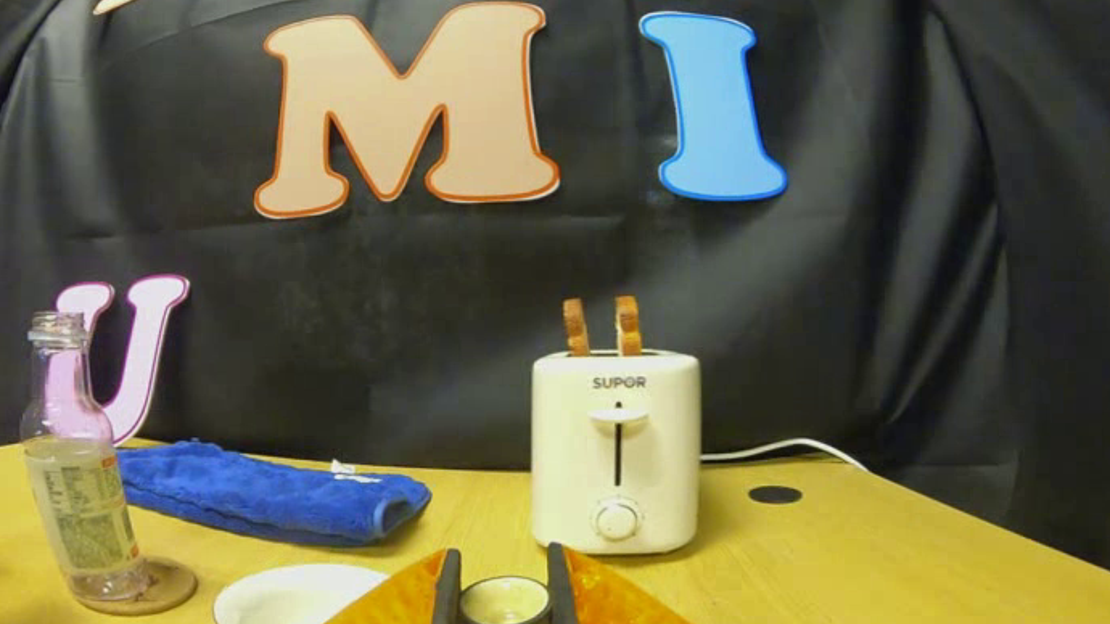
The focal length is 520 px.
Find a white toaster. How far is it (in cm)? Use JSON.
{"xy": [613, 402], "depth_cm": 37.8}
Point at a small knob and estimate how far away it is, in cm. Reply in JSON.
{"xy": [613, 515], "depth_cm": 36.6}
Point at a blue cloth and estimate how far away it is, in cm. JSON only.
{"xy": [312, 507], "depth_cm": 39.3}
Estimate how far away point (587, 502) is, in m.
0.383
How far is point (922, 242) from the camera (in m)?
0.591
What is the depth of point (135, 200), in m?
0.668
